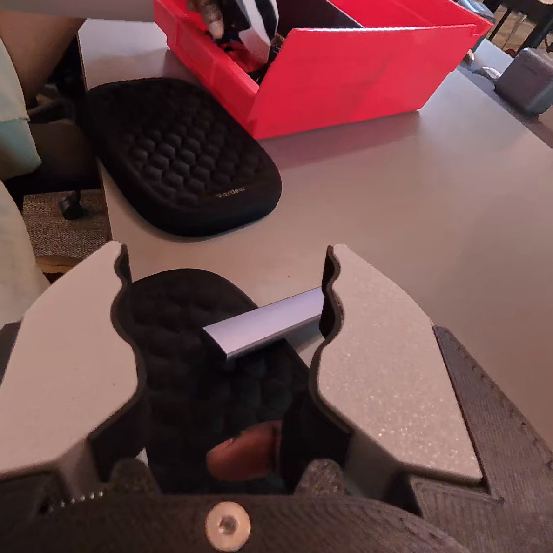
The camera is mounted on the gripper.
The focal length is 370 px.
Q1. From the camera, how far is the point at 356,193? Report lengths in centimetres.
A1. About 35.2 centimetres

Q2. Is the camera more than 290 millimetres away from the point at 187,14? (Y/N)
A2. Y

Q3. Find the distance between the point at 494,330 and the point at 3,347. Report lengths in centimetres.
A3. About 31.2 centimetres

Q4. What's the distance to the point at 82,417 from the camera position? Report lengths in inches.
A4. About 2.5 inches

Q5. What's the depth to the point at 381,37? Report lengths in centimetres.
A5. About 32.6 centimetres

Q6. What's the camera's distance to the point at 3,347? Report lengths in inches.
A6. About 3.0 inches

